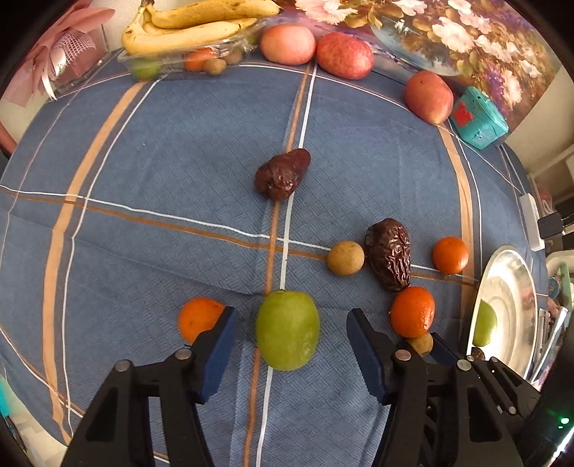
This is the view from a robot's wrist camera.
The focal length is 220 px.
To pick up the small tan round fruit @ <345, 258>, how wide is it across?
1.0 in.
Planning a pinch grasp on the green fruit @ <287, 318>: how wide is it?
1.5 in.
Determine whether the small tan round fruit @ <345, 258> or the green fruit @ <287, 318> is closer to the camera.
The green fruit.
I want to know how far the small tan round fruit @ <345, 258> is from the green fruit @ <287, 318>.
2.2 in.
